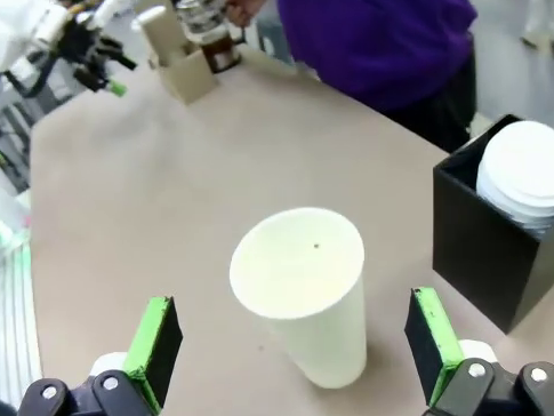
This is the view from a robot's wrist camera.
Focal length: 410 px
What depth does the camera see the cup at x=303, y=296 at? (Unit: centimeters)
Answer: 32.7
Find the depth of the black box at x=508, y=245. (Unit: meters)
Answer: 0.278
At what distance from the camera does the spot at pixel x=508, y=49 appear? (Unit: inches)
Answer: 88.6
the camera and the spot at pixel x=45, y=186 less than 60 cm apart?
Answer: Nope.
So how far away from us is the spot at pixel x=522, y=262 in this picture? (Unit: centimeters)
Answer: 27.1
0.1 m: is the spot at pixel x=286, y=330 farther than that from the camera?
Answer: Yep.
